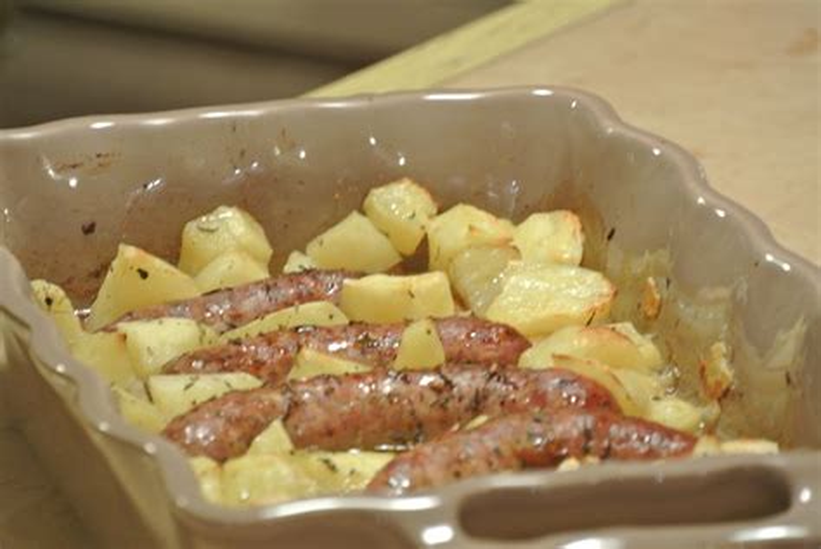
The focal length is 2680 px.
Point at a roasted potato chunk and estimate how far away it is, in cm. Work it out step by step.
Pixel: (549, 298)
Endpoints: (491, 303), (614, 293)
Size in pixels = sqrt((614 - 491)^2 + (303 - 293)^2) = 123 px
Actual size: about 4.0 cm
Distance = focal length * actual size / size in pixels = 2680 * 4.0 / 123 = 87.2 cm
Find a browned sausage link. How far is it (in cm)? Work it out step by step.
Pixel: (380, 407)
Endpoints: (165, 432), (601, 387)
Size in pixels = sqrt((601 - 165)^2 + (432 - 387)^2) = 438 px
Actual size: about 12.6 cm
Distance = focal length * actual size / size in pixels = 2680 * 12.6 / 438 = 77.1 cm
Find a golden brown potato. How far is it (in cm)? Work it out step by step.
Pixel: (600, 347)
Endpoints: (529, 348), (657, 348)
Size in pixels = 657 - 529 = 128 px
Actual size: about 4.0 cm
Distance = focal length * actual size / size in pixels = 2680 * 4.0 / 128 = 83.8 cm
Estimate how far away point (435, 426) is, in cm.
77.5
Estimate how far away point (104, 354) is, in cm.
81.8
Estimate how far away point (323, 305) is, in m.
0.849
